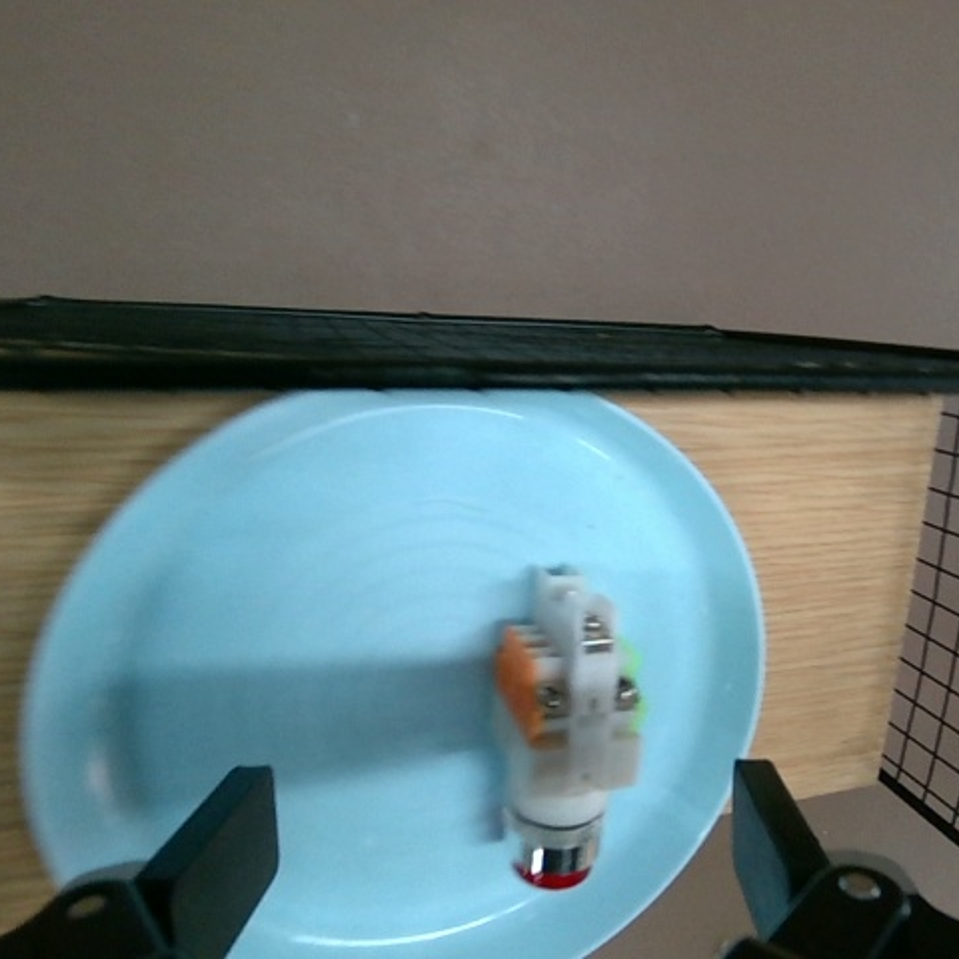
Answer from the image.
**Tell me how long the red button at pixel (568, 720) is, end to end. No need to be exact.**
The estimate for the length of the red button at pixel (568, 720) is 96 mm.

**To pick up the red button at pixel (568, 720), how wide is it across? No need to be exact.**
The span of the red button at pixel (568, 720) from edge to edge is 41 mm.

